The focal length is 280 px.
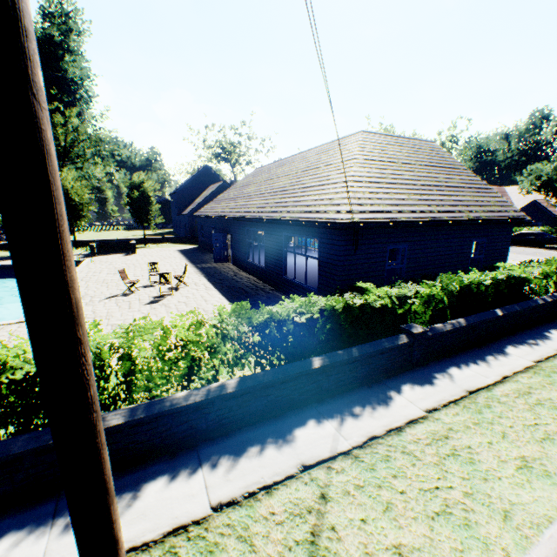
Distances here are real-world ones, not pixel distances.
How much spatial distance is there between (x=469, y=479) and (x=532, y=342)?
6241mm

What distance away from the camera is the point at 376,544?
3.16 metres

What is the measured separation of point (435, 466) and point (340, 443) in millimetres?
1378

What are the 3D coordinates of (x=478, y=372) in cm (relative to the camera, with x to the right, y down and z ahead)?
(469, 220, 654)

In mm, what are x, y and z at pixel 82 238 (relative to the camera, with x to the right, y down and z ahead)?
(-29465, -6076, 41812)

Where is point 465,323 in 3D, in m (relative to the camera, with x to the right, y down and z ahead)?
(5.10, 1.22, 7.61)

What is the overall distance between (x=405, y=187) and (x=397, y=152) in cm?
351

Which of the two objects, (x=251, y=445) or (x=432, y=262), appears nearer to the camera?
(x=251, y=445)

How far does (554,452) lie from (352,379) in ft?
10.6

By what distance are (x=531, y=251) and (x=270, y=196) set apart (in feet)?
86.9

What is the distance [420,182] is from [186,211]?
32902mm

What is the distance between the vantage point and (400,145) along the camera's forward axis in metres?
14.6

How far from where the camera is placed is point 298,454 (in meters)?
4.33

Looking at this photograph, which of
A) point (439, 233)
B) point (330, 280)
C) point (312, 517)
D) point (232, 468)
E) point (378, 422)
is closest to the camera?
point (312, 517)

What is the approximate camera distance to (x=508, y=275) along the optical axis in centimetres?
912

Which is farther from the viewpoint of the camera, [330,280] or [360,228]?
[330,280]

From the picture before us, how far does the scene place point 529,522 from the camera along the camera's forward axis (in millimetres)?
3371

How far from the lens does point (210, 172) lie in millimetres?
46375

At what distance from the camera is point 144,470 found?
13.4 feet

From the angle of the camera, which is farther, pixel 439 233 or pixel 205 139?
pixel 205 139

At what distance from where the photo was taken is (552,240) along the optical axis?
2866cm

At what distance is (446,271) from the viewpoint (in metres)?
11.7

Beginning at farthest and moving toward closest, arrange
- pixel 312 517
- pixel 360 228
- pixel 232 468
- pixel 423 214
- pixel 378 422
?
pixel 423 214, pixel 360 228, pixel 378 422, pixel 232 468, pixel 312 517
